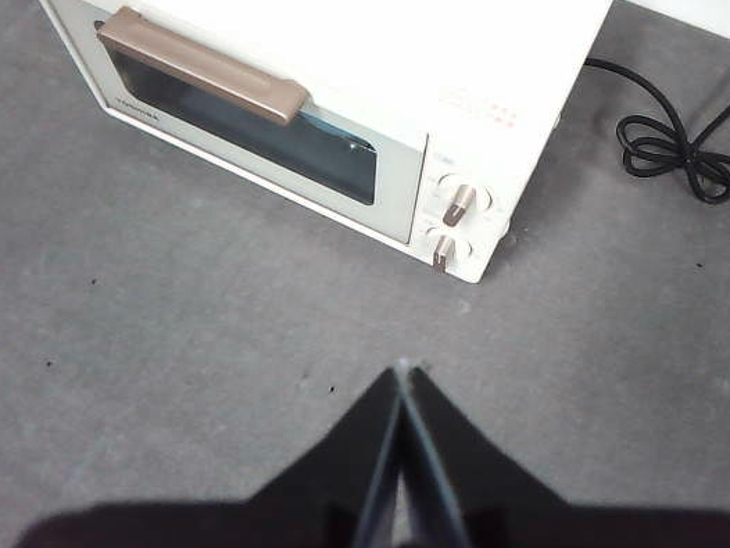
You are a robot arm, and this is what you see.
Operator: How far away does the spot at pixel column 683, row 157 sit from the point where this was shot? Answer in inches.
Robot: It's roughly 23 inches from the lens.
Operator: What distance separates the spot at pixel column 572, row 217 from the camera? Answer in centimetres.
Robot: 57 centimetres, roughly.
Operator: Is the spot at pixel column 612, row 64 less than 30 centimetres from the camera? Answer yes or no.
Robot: no
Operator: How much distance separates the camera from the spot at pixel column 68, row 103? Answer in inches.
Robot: I'd estimate 24 inches.
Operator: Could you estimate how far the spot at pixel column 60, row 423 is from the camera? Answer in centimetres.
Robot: Depth: 49 centimetres.
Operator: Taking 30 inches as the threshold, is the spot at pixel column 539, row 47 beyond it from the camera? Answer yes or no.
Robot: no
